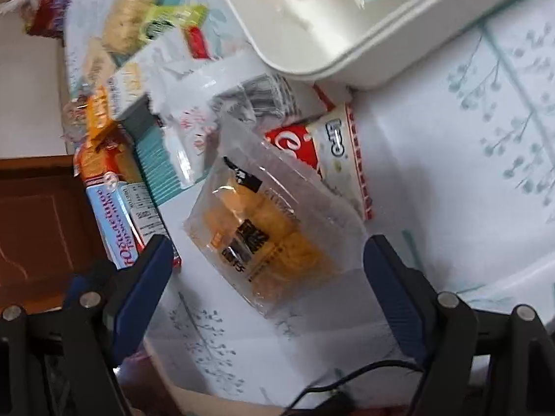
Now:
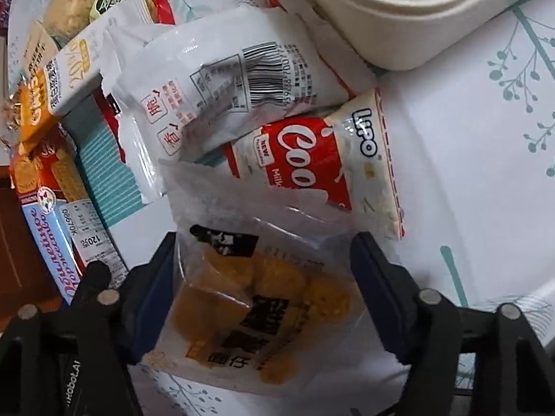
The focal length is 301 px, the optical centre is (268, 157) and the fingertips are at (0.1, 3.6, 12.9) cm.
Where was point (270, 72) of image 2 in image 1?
[264, 96]
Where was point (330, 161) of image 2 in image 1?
[310, 158]
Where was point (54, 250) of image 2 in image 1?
[116, 220]
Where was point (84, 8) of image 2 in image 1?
[134, 32]
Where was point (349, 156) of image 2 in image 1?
[323, 155]
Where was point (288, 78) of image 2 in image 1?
[277, 99]
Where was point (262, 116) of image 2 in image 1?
[264, 126]
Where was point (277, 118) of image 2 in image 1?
[276, 127]
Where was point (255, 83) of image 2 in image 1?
[255, 103]
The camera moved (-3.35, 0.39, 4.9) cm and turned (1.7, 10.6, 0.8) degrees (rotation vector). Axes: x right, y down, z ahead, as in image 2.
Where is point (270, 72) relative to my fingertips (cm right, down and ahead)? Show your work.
Match in image 1: (264, 96)
Lens distortion: small
Without the rotation = (264, 96) rotated by (-1.7, -10.6, -0.8) degrees = (207, 105)
Parallax in x = 207 - 270 = -63 px
Pixels from centre = 207 - 268 = -61 px
Depth = (focal length * move right - pixels from centre * move ahead) / parallax = (301 * (-3.35) - (-61) * 4.9) / (-63) = (-1008.35 - (-298.9)) / (-63) = -709.45 / (-63) = 11.3 cm
Right of the camera = (x - centre x) * depth / focal length = (270 - 268) * 11.3 / 301 = 0.1 cm
Down from the camera = (y - centre y) * depth / focal length = (72 - 157) * 11.3 / 301 = -3.2 cm
Offset = (right, down, depth) - fingertips = (0.1, -3.2, 11.3) - (0.1, 3.6, 12.9) = (0.0, -6.8, -1.6) cm
Between the fingers? no
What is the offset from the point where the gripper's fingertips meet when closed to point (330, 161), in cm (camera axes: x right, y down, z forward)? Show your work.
Match in image 1: (310, 158)
Lens distortion: small
Without the rotation = (310, 158) rotated by (-1.7, -10.6, -0.8) degrees = (254, 167)
Parallax in x = 254 - 330 = -76 px
Pixels from centre = 254 - 268 = -14 px
Depth = (focal length * move right - pixels from centre * move ahead) / parallax = (301 * (-3.35) - (-14) * 4.9) / (-76) = (-1008.35 - (-68.6)) / (-76) = -939.75 / (-76) = 12.4 cm
Right of the camera = (x - centre x) * depth / focal length = (330 - 268) * 12.4 / 301 = 2.6 cm
Down from the camera = (y - centre y) * depth / focal length = (161 - 157) * 12.4 / 301 = 0.2 cm
Offset = (right, down, depth) - fingertips = (2.6, 0.2, 12.4) - (0.1, 3.6, 12.9) = (2.5, -3.4, -0.5) cm
Between the fingers? no
